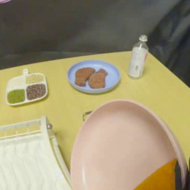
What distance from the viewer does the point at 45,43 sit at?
2.902ft

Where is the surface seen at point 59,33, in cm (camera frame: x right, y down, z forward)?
(-22.5, -34.7, 86.7)

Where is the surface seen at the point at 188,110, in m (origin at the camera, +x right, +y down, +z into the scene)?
(0.357, 0.073, 0.597)

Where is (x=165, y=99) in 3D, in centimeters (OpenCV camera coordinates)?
(27.6, 2.1, 64.5)

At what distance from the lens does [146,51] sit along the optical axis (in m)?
0.665

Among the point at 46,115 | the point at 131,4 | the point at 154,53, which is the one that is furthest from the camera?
the point at 154,53

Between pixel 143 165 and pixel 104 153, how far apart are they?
65 mm

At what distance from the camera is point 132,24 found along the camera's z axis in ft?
3.037

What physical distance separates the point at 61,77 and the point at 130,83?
29.9cm

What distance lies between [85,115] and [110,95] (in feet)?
0.474

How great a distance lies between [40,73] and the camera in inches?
28.72

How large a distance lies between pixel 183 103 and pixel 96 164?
0.541m

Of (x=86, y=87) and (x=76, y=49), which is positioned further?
(x=76, y=49)

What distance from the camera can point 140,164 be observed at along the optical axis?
0.176 meters

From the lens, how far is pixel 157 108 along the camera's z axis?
60.7 cm

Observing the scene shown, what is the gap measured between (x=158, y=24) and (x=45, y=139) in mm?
969

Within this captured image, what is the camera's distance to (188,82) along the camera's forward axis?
45.39 inches

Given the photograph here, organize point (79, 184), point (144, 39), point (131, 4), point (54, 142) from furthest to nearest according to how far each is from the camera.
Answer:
1. point (131, 4)
2. point (144, 39)
3. point (54, 142)
4. point (79, 184)

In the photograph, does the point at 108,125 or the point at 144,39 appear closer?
the point at 108,125

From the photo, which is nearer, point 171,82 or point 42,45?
point 171,82

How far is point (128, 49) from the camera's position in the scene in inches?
41.14

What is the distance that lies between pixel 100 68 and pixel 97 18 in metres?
0.330

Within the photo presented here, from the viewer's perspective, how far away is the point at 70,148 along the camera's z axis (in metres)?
0.483
